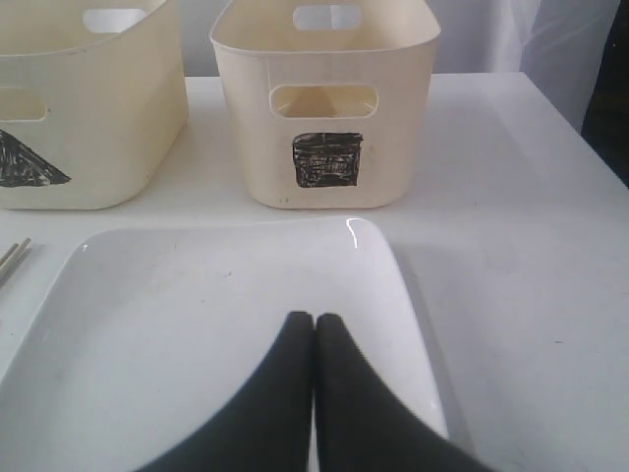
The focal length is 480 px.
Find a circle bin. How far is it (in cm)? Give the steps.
Pixel: (339, 118)
Edge pixels: (228, 104), (425, 104)
Apparent span = 425 - 228 = 197 px
Physical span ≈ 15.2 cm
Depth = focal length · physical span / apparent span = 480 · 15.2 / 197 = 37.0 cm
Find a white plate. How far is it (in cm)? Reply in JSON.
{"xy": [158, 322], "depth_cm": 34.4}
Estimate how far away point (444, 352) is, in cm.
31.5
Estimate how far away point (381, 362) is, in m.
0.31
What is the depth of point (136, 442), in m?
0.27
